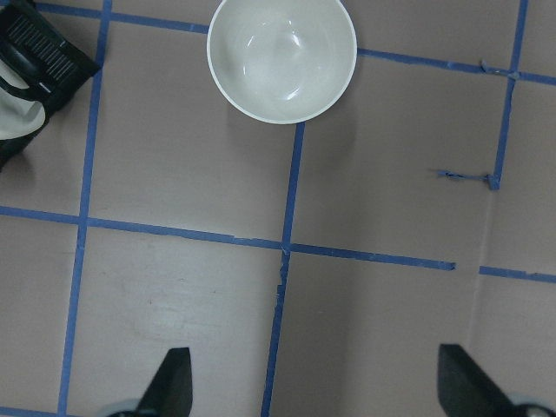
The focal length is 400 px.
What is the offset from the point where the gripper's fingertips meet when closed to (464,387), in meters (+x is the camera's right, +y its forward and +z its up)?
(0.044, -0.036, 0.003)

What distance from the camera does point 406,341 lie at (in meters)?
0.49

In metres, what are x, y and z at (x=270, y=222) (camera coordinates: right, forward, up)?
(-0.012, 0.478, -0.015)

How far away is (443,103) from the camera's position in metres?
0.48

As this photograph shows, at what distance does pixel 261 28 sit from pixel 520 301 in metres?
0.45

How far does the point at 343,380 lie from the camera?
49.1 centimetres

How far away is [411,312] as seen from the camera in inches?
19.23

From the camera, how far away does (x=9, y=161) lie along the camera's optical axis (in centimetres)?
46.2

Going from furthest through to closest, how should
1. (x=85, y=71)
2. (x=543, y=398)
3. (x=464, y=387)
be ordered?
(x=543, y=398)
(x=85, y=71)
(x=464, y=387)

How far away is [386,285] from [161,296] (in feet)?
0.88

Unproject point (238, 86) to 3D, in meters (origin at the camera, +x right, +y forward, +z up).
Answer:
(-0.046, 0.443, 0.136)

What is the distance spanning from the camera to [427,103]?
0.48m

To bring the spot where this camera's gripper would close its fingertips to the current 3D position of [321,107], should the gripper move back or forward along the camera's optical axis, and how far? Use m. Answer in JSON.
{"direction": "forward", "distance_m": 0.252}

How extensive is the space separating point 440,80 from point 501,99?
0.08 m

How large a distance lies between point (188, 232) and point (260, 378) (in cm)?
19.6

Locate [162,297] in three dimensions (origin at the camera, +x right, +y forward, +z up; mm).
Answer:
(-140, 477, -104)

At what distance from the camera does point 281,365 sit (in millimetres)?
487

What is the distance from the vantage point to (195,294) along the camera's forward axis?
1.570 ft

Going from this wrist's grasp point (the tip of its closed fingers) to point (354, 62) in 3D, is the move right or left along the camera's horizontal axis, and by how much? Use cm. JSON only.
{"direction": "right", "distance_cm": 6.1}

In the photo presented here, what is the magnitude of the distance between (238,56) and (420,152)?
23.9 cm

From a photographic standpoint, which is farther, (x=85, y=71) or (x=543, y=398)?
(x=543, y=398)

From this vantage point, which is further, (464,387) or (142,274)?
(142,274)

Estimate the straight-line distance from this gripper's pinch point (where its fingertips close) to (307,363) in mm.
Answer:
352

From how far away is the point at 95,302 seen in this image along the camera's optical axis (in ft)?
1.56

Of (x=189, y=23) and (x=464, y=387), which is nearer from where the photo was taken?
(x=464, y=387)

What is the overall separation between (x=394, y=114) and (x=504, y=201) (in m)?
0.17

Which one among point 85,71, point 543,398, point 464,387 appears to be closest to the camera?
point 464,387
